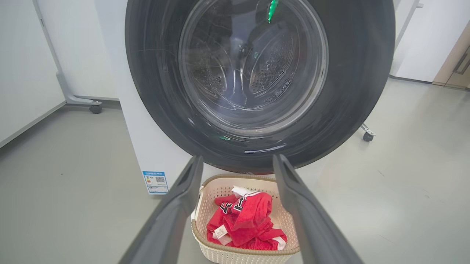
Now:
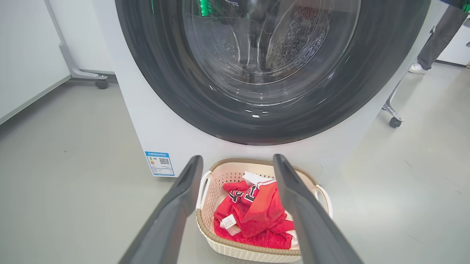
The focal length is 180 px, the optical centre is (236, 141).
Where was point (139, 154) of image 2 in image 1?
[134, 174]
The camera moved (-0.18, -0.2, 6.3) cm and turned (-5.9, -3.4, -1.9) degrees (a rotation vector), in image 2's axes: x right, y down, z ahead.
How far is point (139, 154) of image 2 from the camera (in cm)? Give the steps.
Match in image 1: (134, 174)
Lens distortion: small
Corrected for the turn = (134, 174) rotated by (5.9, 3.4, 1.9) degrees = (148, 151)
Shift in x = 148 - 139 = 9 px, too small to triangulate
Depth ~ 56.0 cm
